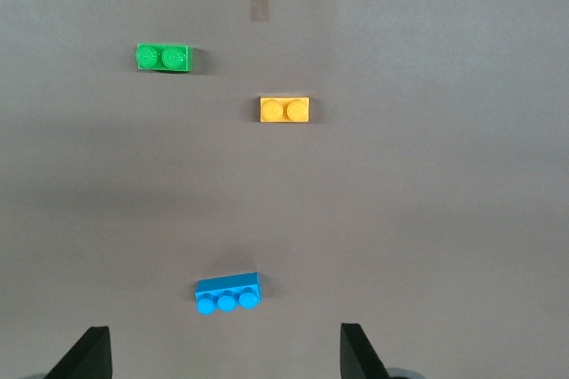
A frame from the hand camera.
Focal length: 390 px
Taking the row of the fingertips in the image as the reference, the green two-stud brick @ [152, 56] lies above it.
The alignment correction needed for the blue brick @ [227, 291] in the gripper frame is 0.03 m left and 0.13 m down.
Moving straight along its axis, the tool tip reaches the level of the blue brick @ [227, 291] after 0.41 m.
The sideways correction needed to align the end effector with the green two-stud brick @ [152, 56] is 0.11 m left.
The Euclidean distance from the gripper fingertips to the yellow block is 0.37 m.
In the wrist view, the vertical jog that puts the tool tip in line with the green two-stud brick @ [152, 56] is 0.19 m up.
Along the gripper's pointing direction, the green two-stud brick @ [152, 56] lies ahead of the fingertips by 0.32 m.
